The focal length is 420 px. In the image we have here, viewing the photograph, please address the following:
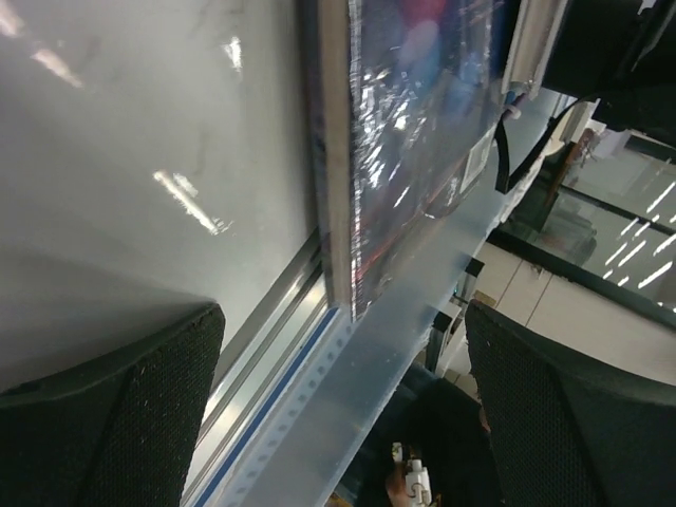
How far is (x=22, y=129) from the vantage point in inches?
2.80

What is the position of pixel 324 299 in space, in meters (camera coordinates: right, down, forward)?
(-0.011, 0.025, 0.231)

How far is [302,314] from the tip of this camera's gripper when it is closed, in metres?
0.069

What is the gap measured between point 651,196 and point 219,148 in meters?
4.926

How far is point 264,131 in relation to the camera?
0.124 metres

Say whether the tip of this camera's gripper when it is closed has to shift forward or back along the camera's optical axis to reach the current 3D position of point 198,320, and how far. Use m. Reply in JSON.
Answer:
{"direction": "back", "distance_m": 0.025}

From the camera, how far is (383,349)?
1.419 ft

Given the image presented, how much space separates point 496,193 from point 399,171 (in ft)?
1.584

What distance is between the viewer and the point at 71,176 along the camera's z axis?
0.269 feet

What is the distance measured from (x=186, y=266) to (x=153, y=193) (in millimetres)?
29

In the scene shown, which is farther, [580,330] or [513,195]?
[580,330]

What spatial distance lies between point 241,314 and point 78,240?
0.080 metres

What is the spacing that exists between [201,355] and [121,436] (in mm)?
45

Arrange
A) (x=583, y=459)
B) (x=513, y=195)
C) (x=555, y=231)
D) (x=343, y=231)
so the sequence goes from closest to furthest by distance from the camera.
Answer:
(x=583, y=459), (x=343, y=231), (x=513, y=195), (x=555, y=231)

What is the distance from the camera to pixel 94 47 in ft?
0.244

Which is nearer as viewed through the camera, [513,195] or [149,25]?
[149,25]

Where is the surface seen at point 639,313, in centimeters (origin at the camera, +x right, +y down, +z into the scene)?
(258.6, 50.9, 358.6)

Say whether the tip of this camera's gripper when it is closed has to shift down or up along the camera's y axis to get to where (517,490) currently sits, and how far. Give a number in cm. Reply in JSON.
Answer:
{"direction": "down", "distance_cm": 3.9}

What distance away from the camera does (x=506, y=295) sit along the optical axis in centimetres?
376.5

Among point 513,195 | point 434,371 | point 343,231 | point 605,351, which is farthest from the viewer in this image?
point 605,351

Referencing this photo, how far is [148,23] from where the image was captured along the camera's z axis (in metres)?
0.080

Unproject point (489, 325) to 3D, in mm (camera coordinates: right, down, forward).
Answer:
(42, 20, 118)

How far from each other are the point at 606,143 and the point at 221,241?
422.8cm

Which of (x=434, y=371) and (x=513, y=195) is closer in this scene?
(x=513, y=195)

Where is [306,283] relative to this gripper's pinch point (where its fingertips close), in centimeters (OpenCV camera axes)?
(-1.6, -0.5, 5.1)

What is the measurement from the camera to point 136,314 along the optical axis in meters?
0.115

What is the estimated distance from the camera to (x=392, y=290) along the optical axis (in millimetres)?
344
